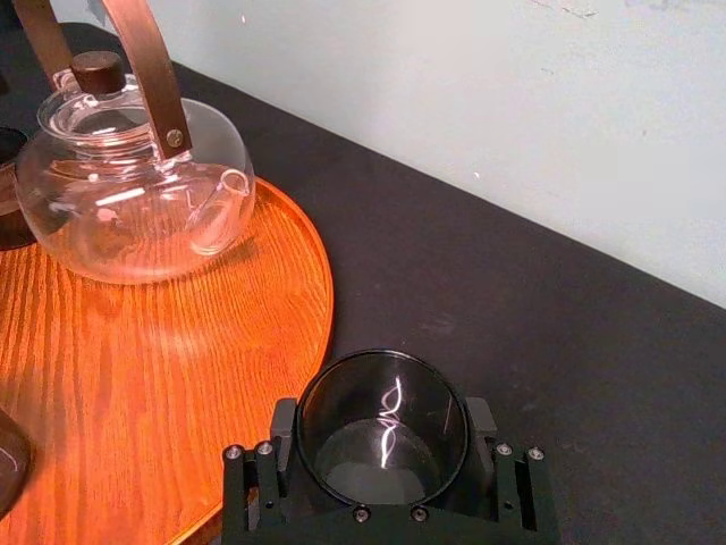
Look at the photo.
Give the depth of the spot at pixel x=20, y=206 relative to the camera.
10.6 in
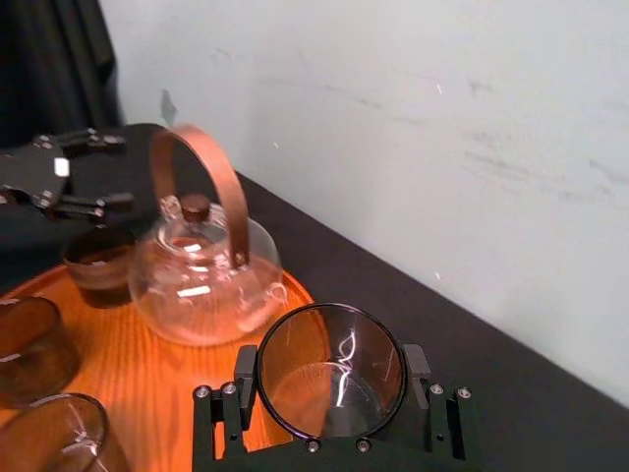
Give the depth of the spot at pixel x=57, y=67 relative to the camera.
34.8 in
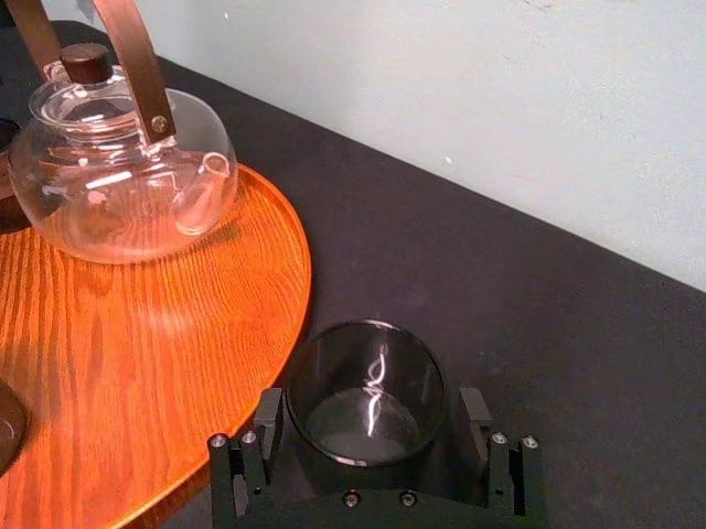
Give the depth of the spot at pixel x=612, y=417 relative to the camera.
9.1 in
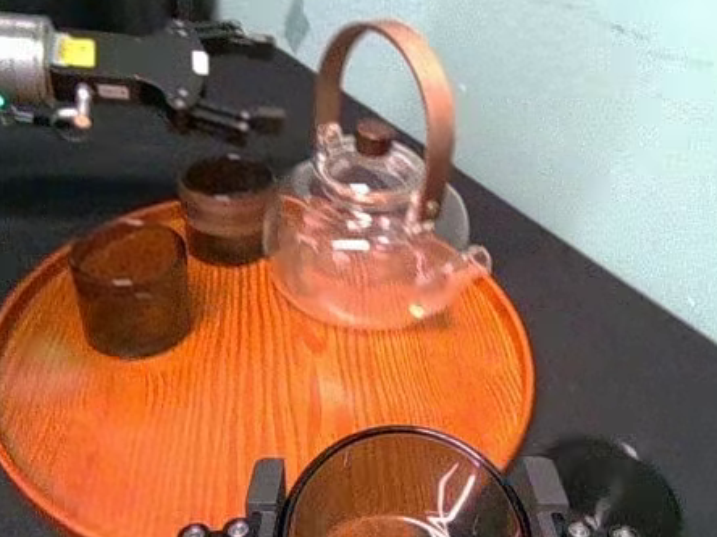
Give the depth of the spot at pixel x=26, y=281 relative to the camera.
16.7 in
